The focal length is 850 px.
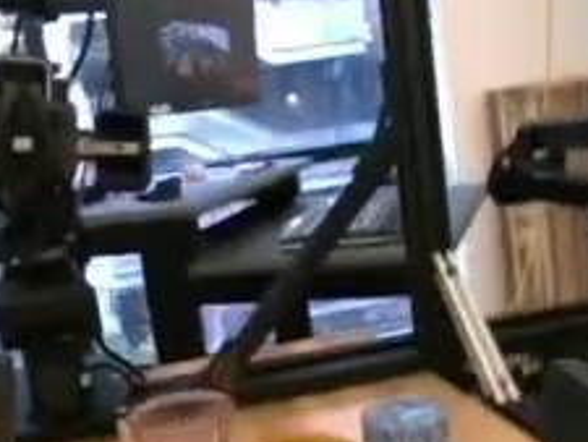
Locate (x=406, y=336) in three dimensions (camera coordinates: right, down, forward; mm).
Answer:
(111, 117, 872)

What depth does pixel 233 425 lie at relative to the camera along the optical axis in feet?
2.423

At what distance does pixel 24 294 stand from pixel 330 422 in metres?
0.285

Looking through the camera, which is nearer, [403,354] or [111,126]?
[111,126]

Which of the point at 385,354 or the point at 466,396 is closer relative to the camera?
the point at 466,396

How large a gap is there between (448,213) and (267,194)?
2.202 ft

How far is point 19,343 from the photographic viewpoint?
721 millimetres

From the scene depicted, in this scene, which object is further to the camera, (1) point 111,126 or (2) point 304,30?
(2) point 304,30

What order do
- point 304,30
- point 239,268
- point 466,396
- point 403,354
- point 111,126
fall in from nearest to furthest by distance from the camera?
point 111,126
point 466,396
point 403,354
point 239,268
point 304,30

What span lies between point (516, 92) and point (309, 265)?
2.823 m

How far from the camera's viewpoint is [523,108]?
11.245 feet

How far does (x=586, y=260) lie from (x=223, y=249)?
2.786 metres

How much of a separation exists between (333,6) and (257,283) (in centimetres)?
259.0

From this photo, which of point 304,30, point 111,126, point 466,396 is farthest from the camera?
point 304,30

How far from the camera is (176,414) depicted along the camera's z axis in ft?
1.739

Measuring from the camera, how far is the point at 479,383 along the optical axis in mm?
756

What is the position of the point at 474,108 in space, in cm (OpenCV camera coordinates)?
(68.9, -43.5, 341.2)

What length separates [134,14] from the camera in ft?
3.880

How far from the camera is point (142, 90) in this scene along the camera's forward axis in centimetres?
120.0

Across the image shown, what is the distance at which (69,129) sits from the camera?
0.582 meters

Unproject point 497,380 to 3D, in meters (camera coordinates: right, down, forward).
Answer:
(0.170, 0.136, 0.738)

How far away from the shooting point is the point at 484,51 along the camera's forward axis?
3.385 m

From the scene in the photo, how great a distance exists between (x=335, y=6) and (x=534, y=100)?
0.868 metres
